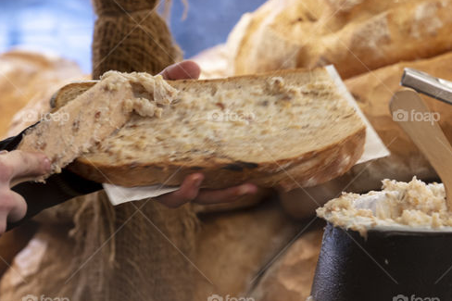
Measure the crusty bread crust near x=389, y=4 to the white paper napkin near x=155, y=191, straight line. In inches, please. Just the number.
22.6
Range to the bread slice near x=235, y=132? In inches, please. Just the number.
40.5
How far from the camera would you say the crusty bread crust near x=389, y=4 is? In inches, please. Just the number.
56.9
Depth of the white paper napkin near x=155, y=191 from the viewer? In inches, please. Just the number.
38.9
